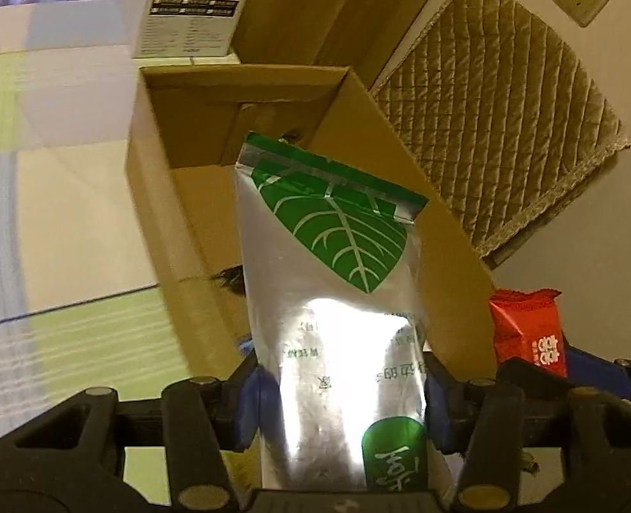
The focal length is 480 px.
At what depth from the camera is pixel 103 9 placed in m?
0.564

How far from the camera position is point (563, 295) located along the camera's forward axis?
794mm

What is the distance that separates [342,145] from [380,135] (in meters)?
0.062

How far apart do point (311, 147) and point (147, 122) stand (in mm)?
238

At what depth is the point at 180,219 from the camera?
29.3 cm

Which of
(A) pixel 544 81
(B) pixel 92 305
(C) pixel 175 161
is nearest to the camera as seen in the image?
(B) pixel 92 305

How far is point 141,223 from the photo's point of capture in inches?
16.26

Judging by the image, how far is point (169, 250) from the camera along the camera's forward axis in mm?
336

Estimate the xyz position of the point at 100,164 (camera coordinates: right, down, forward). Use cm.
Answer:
(-21.5, -9.0, 43.8)

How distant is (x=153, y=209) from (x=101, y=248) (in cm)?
8.0

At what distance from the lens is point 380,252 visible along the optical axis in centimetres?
15.6

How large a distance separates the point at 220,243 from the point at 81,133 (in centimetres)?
19.3

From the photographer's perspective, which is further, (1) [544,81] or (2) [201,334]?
(1) [544,81]

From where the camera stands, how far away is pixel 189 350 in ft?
1.145

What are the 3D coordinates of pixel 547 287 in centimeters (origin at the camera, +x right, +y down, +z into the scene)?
(43.0, 5.9, 82.0)

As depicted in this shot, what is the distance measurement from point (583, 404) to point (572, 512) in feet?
0.125

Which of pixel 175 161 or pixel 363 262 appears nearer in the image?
pixel 363 262

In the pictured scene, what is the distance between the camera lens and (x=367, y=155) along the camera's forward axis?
0.460 meters

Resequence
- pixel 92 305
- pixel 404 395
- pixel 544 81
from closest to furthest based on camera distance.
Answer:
pixel 404 395 < pixel 92 305 < pixel 544 81

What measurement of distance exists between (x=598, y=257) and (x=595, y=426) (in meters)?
0.778

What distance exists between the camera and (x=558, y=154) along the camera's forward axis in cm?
67.1

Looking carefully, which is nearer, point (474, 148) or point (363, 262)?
point (363, 262)

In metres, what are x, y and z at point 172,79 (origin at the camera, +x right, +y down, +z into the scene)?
(-0.120, -0.145, 0.367)
